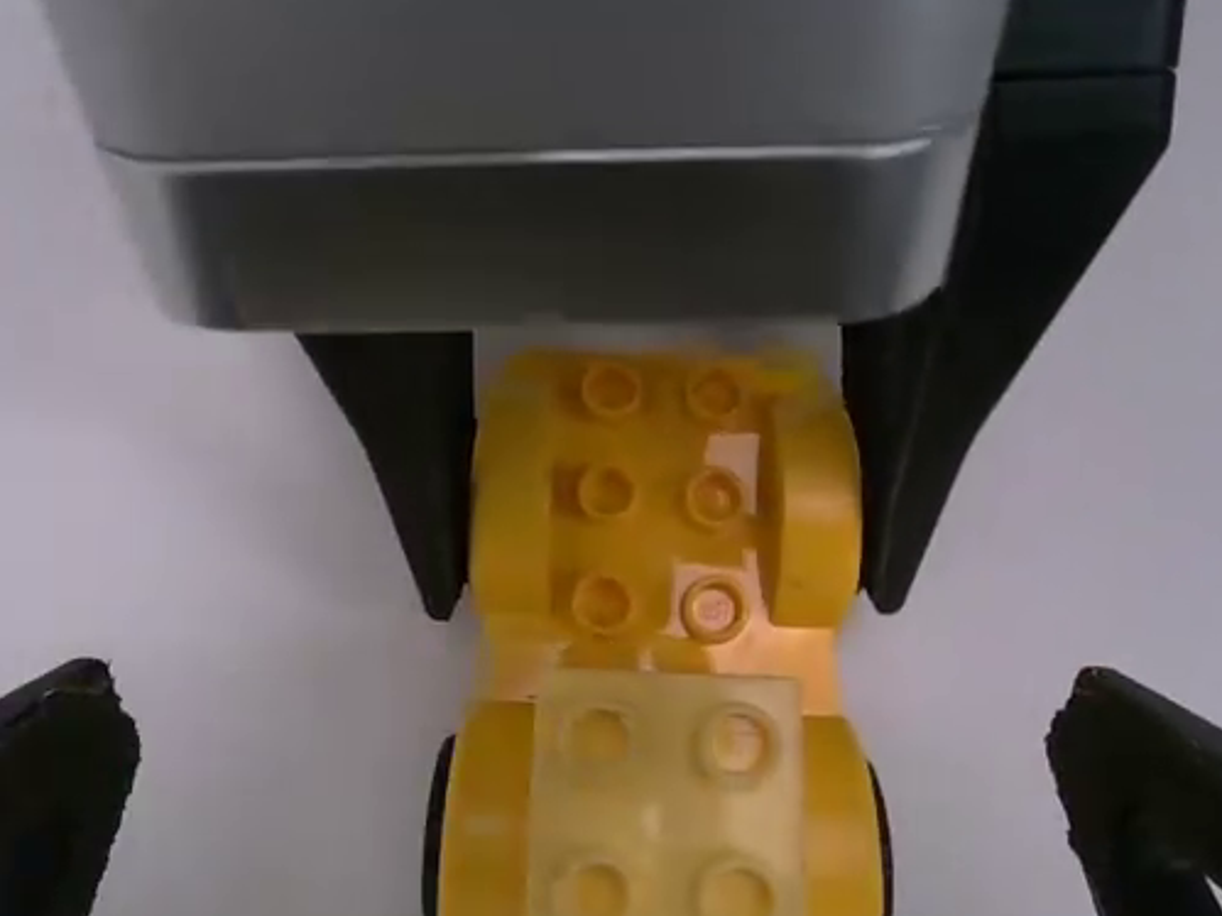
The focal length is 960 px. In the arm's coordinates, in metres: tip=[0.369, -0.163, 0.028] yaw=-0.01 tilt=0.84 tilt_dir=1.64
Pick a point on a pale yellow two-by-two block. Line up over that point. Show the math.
Pale yellow two-by-two block: at (667, 809)
Spot straight below the gripper: (603, 726)
Offset right in the image ≈ 0.007 m
Offset up in the image ≈ -0.010 m
Image right, in the arm's axes = (cos(yaw), sin(yaw)) = (cos(-0.01), sin(-0.01)) = (1.000, -0.010)
Image up, in the arm's axes = (-sin(yaw), cos(yaw)) = (0.010, 1.000)
Move = offset right × image right + offset up × image up = 0.007 × (1.000, -0.010) + (-0.010) × (0.010, 1.000) = (0.007, -0.010) m
Goal = tip + move = (0.369, -0.163) + (0.007, -0.010) = (0.376, -0.173) m
Distance to move = √(0.007² + (-0.010)²) = 0.012 m
Already lined up (within 0.02 m)? 0.012 < 0.02, so yes
